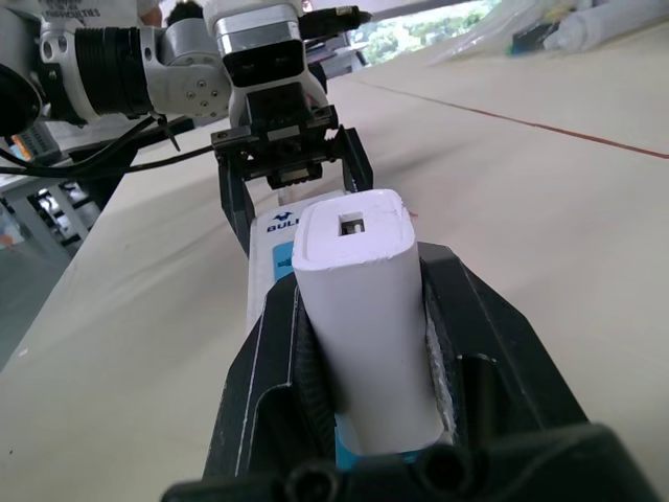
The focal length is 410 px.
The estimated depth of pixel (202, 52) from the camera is 0.260 metres.
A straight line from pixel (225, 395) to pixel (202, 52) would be 0.256 metres long.
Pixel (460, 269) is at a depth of 0.074 metres.
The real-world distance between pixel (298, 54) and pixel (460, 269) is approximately 0.170 metres.
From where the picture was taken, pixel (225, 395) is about 0.063 metres away.
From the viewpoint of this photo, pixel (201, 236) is 0.320 metres away.
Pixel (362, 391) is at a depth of 0.075 metres.
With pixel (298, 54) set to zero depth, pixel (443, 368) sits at -0.141 metres.
